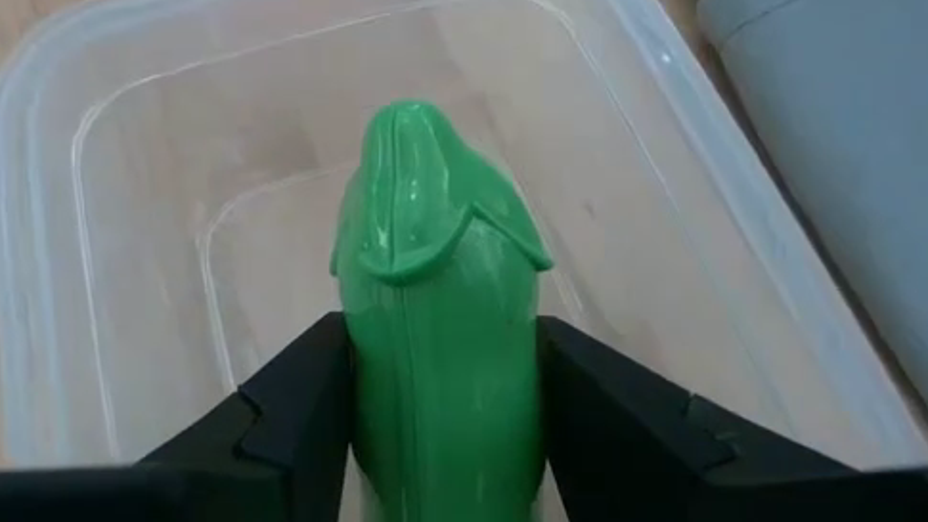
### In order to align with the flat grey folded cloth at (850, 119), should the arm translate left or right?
right

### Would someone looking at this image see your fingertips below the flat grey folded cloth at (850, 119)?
yes

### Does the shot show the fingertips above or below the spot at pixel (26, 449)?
above

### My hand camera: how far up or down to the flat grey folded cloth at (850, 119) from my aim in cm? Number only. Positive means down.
-3.3

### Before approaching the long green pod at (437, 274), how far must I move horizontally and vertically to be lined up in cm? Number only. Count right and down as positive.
[-0.4, -2.1]

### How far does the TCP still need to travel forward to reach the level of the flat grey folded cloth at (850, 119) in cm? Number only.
4.9

